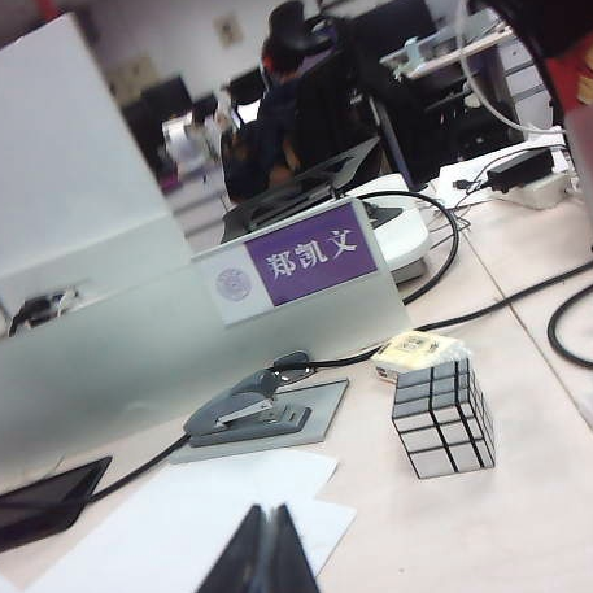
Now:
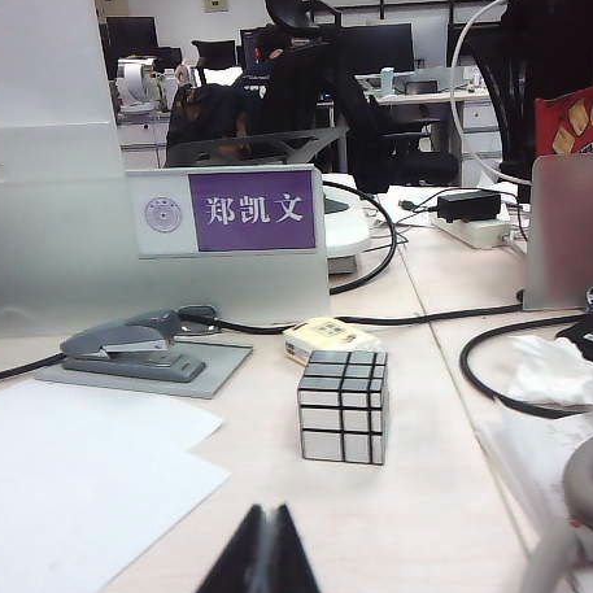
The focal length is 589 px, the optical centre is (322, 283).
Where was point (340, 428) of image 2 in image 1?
[443, 444]
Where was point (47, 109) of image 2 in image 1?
[111, 220]
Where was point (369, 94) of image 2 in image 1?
[399, 72]
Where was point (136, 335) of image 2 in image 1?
[242, 402]
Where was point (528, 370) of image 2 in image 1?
out of view
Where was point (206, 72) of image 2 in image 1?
[241, 109]
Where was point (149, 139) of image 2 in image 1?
[211, 190]
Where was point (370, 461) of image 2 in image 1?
[481, 466]
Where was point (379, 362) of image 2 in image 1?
[461, 371]
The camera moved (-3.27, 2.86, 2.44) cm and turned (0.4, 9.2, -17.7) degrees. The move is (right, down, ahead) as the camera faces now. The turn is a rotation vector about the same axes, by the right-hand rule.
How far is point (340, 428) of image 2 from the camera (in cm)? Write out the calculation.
In image 1: (443, 444)
Lens distortion: small
Corrected for the turn = (443, 444) rotated by (-0.4, -9.2, 17.7) degrees = (294, 461)
Disparity in x = 294 - 340 = -46 px
Pixels from centre = 294 - 322 = -28 px
Depth = (focal length * move right - pixels from centre * move ahead) / disparity = (589 * (-3.27) - (-28) * 2.44) / (-46) = (-1926.03 - (-68.32)) / (-46) = -1857.71 / (-46) = 40.4 cm
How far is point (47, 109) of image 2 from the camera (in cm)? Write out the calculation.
In image 1: (111, 220)
Lens distortion: small
Corrected for the turn = (111, 220) rotated by (-0.4, -9.2, 17.7) degrees = (30, 139)
Disparity in y = 139 - 109 = 30 px
Pixels from centre = 139 - 283 = -144 px
Depth = (focal length * move down - pixels from centre * move ahead) / disparity = (589 * 2.86 - (-144) * 2.44) / 30 = (1684.54 - (-351.36)) / 30 = 2035.9 / 30 = 67.9 cm
